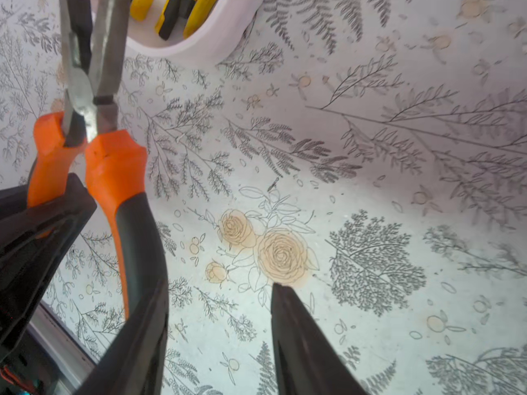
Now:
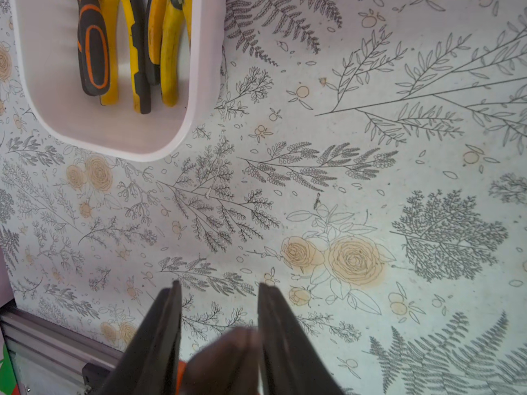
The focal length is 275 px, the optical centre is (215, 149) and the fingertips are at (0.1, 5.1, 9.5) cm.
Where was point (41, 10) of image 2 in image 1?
out of view
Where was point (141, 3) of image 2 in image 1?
out of view
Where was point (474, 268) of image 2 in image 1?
[385, 306]
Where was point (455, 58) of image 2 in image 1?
[439, 106]
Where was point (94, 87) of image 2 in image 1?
out of view
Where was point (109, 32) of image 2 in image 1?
out of view
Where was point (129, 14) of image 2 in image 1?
out of view
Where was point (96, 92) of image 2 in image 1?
out of view
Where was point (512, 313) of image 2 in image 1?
[401, 365]
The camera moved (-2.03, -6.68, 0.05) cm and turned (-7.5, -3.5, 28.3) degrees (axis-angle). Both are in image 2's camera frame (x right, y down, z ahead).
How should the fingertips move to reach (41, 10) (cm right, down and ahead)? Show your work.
Match in image 1: out of view, so can't triangulate
Estimated depth ≈ 22.9 cm
Right of the camera ≈ -14.5 cm
Down from the camera ≈ -10.8 cm
Offset = (right, down, depth) - fingertips = (-14.5, -10.8, 22.9) - (0.1, 5.1, 9.5) = (-14.6, -15.9, 13.4) cm
Between the fingers? no
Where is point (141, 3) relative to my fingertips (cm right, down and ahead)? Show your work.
Match in image 1: out of view, so can't triangulate
Estimated depth ≈ 22.6 cm
Right of the camera ≈ -6.1 cm
Down from the camera ≈ -11.2 cm
Offset = (right, down, depth) - fingertips = (-6.1, -11.2, 22.6) - (0.1, 5.1, 9.5) = (-6.2, -16.3, 13.1) cm
Between the fingers? no
